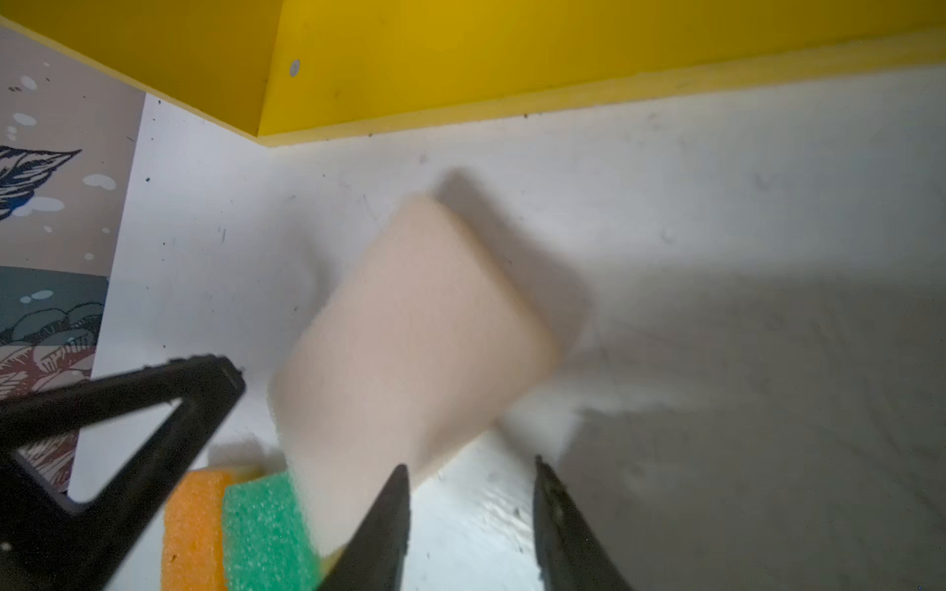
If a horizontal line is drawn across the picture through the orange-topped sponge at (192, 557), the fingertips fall above it.
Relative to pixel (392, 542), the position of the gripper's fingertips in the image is higher.
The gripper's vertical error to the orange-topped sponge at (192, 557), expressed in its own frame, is 11.2 centimetres down.
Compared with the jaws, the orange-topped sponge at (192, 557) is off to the left.
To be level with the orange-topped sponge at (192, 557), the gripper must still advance 3.9 centimetres.
